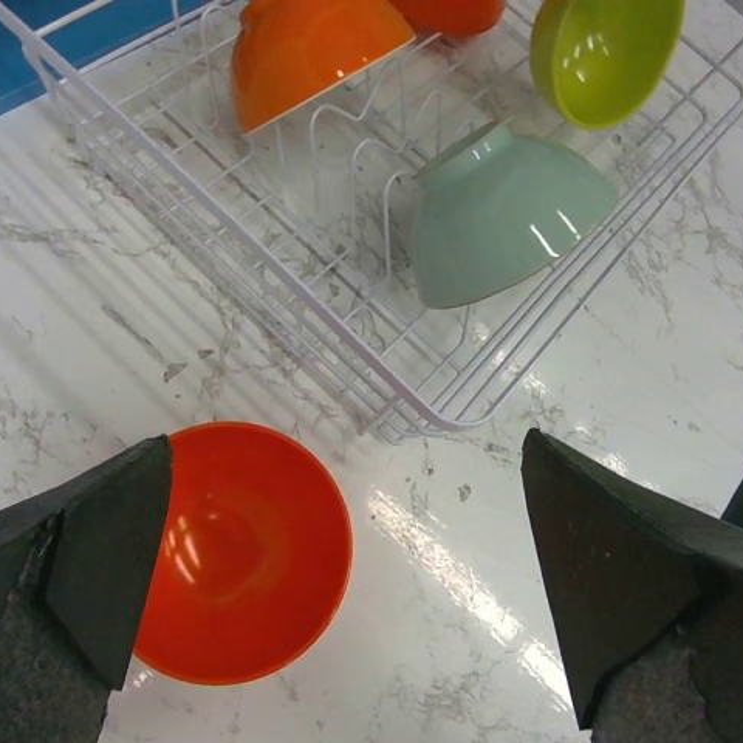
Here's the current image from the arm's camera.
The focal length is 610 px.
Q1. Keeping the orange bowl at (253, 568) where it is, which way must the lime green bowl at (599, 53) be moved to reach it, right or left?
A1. left

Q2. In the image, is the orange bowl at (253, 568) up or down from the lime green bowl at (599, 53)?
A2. down

